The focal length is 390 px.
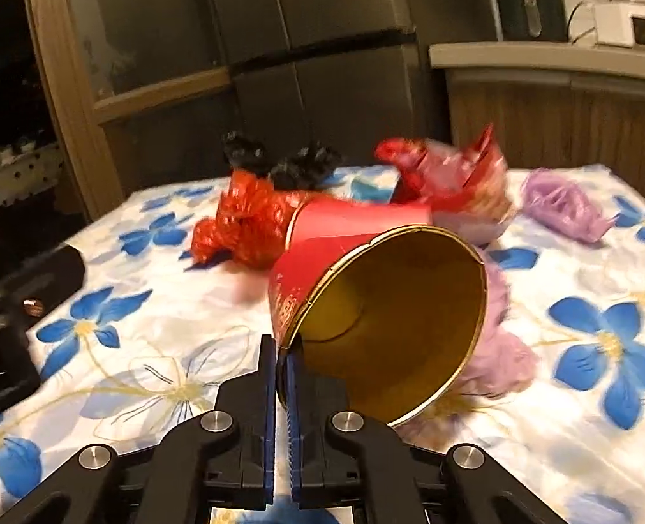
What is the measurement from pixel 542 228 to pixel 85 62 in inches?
48.81

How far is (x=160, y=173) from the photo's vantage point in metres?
1.23

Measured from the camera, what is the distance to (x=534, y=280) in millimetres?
233

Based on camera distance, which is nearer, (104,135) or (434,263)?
(434,263)

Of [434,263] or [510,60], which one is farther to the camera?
[510,60]

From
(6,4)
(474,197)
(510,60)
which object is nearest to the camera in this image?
(474,197)

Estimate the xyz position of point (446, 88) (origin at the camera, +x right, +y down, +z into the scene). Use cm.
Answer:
(33.3, -44.4, 90.4)

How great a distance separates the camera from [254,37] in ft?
3.41

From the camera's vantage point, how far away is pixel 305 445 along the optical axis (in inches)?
3.10

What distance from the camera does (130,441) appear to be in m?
0.17

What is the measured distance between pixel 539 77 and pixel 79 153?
1255 mm

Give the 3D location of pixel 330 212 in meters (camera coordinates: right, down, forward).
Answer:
(0.005, -0.031, 0.244)

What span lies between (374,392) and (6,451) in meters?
0.21

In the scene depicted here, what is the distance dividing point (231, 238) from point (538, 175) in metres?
0.28

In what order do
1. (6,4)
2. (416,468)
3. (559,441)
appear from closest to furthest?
1. (416,468)
2. (559,441)
3. (6,4)

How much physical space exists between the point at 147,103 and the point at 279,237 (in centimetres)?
109.8

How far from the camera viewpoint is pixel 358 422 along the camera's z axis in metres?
0.08

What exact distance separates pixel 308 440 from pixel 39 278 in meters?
0.10

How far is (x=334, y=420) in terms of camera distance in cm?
8.3

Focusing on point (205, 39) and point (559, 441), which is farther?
point (205, 39)

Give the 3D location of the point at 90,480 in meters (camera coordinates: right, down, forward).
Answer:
(-0.043, 0.043, 0.056)

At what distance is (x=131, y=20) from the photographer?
3.267 ft

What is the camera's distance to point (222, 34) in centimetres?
113.6
